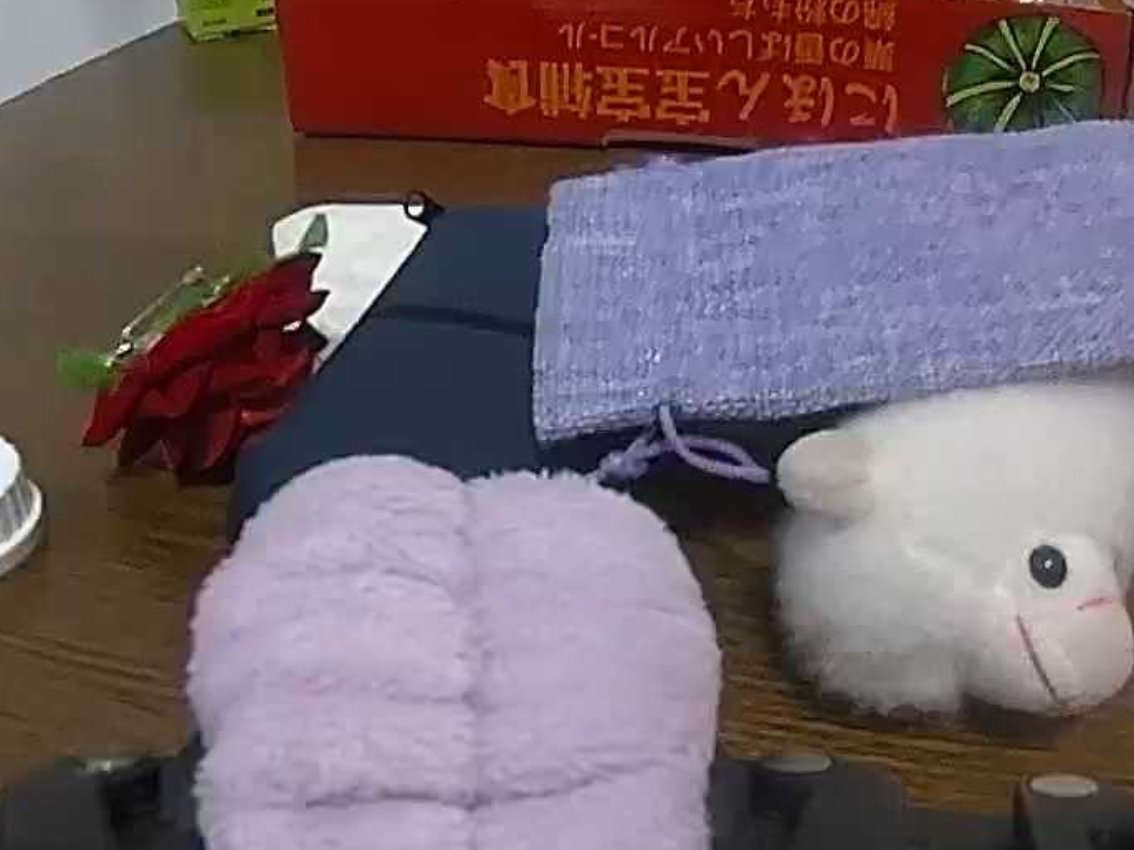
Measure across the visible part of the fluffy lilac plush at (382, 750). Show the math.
True size ~ 4.4 cm
Edges: (200, 754), (714, 743)
Size in pixels = sqrt((714 - 200)**2 + (754 - 743)**2) = 514 px
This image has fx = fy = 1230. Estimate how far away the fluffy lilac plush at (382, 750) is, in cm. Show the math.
Distance from the camera = focal length * true size / size in pixels = 1230 * 4.4 / 514 = 10.5 cm
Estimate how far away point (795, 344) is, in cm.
20.7
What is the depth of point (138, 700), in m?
0.209
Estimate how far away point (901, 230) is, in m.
0.226
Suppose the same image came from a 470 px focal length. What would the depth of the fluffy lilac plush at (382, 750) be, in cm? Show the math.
Distance from the camera = focal length * true size / size in pixels = 470 * 4.4 / 514 = 4.0 cm
